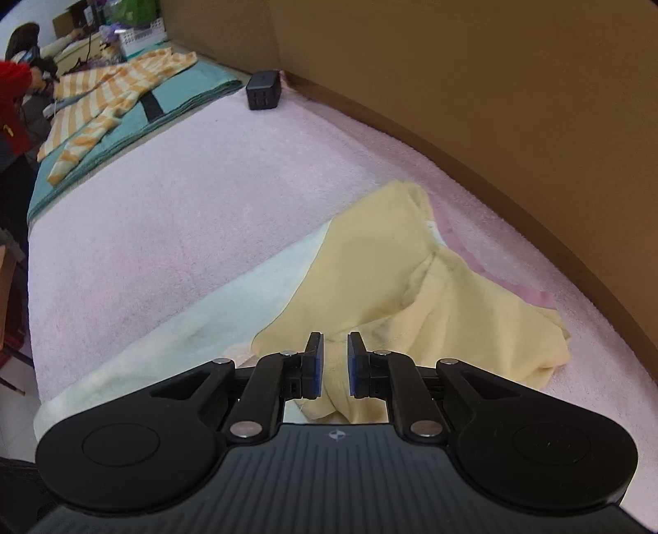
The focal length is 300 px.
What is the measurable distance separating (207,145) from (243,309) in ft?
0.782

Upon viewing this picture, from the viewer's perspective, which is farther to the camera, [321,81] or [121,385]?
[321,81]

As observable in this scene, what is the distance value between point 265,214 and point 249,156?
97mm

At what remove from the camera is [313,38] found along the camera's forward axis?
0.291 meters

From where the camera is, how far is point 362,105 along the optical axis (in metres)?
0.315

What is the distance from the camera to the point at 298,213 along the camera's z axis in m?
0.270

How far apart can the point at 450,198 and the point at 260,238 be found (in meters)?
0.179

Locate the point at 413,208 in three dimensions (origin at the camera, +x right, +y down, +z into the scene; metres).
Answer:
(0.067, -0.049, 0.249)

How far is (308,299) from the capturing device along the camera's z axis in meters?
0.219

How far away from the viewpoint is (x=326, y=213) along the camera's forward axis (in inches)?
10.58

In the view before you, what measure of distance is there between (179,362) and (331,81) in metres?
0.341

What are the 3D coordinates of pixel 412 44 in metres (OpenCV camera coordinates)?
(0.067, -0.189, 0.205)

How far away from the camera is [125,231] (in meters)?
0.270

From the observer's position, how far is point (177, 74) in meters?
0.536

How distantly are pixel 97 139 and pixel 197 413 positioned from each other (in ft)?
1.935

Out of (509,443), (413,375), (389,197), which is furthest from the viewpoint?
(389,197)

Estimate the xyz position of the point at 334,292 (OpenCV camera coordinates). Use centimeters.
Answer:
(0.1, 1.8, 22.0)

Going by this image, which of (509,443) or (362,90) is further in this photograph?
(362,90)

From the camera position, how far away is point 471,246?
9.61 inches

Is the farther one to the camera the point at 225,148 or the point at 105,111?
the point at 105,111

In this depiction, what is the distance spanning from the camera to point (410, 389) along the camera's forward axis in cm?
7.1

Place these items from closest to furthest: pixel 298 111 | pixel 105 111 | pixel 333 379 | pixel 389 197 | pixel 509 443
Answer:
pixel 509 443
pixel 333 379
pixel 389 197
pixel 298 111
pixel 105 111

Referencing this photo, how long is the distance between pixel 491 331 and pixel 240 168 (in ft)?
0.934
